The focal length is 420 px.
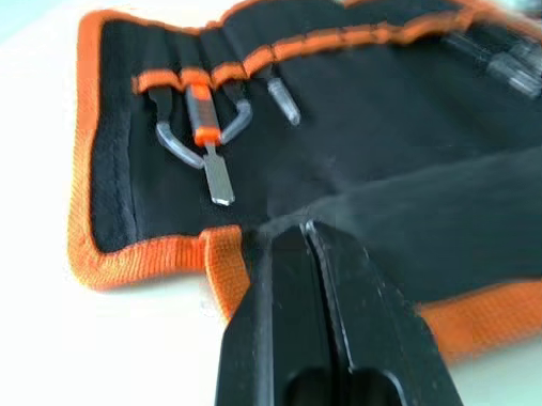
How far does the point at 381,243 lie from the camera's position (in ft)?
0.345

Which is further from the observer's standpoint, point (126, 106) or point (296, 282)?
point (126, 106)

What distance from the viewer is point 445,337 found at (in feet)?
0.288

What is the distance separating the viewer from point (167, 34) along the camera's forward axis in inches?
8.20

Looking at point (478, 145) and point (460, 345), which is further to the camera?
point (478, 145)

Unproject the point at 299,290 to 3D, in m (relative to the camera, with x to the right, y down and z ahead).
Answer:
(0.005, 0.014, 0.069)

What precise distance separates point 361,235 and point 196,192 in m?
0.055

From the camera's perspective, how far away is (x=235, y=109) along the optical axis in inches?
6.53

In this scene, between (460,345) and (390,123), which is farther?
(390,123)

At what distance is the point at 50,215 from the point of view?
0.133m

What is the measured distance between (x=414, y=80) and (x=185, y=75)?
9.4cm

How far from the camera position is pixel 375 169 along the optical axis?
12.6 cm

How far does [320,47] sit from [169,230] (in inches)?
4.42

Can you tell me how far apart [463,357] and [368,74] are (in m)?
0.115

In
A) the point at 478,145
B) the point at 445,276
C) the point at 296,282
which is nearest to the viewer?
the point at 296,282

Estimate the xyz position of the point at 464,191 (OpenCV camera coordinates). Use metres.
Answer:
(0.053, -0.003, 0.115)

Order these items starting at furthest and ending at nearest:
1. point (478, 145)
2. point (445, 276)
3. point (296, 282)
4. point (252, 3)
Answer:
point (252, 3)
point (478, 145)
point (445, 276)
point (296, 282)

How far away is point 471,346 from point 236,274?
0.176 feet

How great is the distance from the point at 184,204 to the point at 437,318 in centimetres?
7.8

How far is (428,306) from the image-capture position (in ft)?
0.303

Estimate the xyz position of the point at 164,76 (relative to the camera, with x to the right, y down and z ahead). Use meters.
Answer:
(-0.045, -0.054, 0.175)

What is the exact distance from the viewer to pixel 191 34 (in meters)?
0.212

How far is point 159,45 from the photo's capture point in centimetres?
19.8
